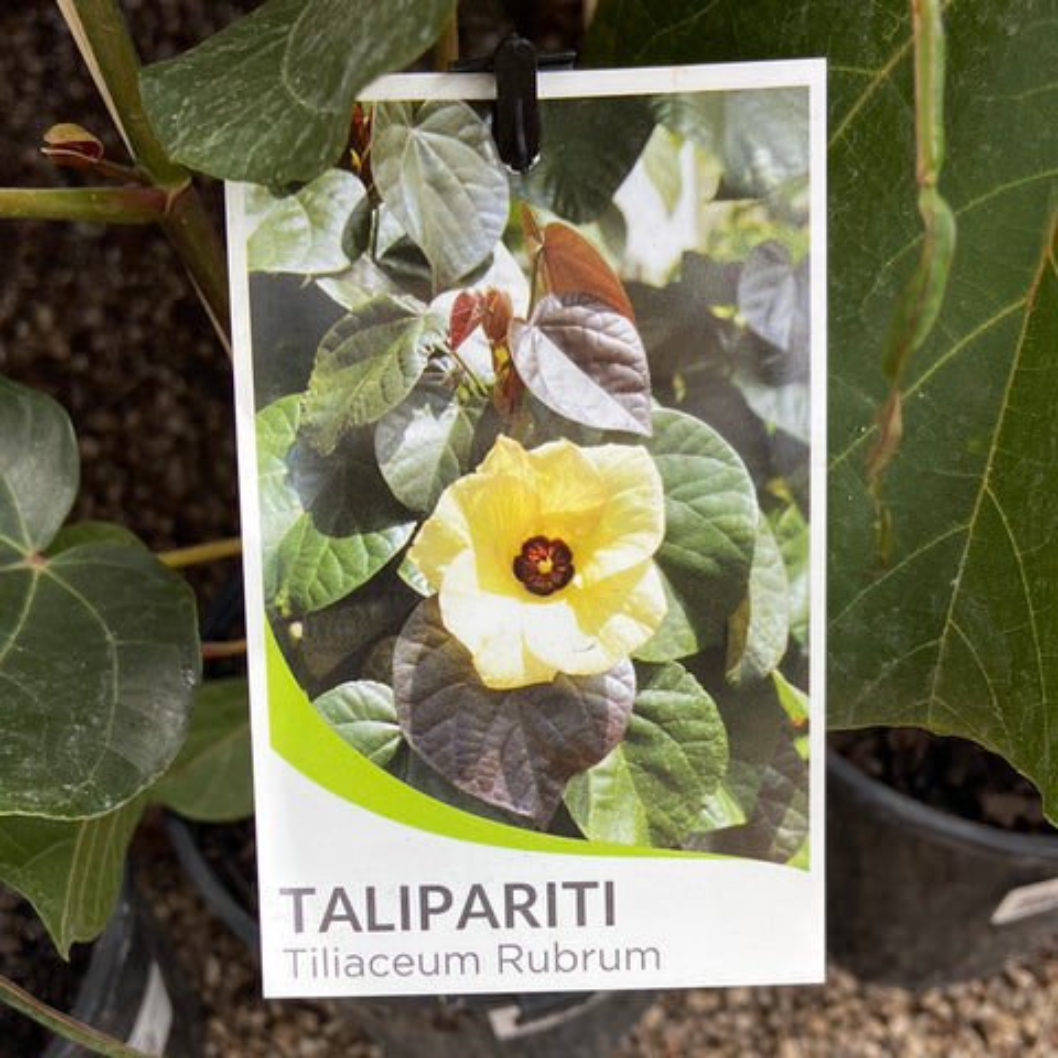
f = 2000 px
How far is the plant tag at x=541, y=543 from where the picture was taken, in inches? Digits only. 11.1
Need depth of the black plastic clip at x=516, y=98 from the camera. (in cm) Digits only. 26.5
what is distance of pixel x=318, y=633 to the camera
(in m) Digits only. 0.288
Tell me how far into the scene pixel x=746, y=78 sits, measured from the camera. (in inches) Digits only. 10.6
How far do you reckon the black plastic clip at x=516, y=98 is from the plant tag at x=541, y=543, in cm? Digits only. 6.2
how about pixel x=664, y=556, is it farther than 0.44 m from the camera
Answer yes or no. No
